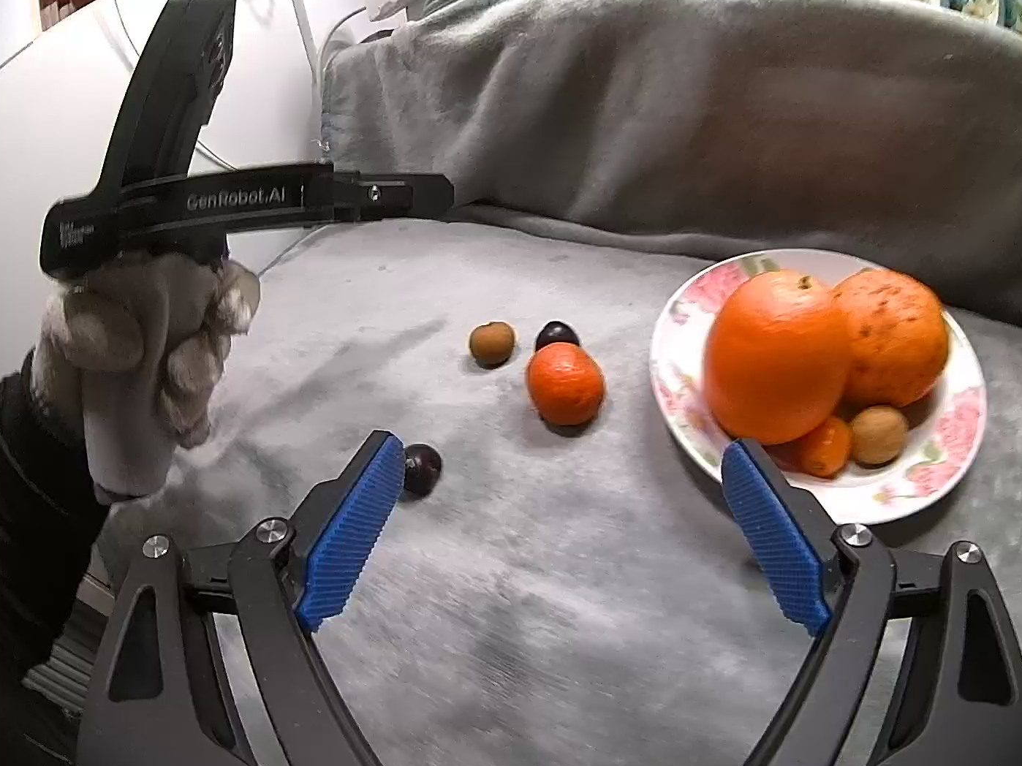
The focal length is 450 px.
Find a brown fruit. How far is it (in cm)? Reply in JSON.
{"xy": [879, 433], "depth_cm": 15.2}
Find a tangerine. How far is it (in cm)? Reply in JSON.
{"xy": [566, 384], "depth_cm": 20.4}
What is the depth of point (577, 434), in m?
0.216
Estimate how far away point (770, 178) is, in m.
0.257
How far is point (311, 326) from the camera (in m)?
0.331
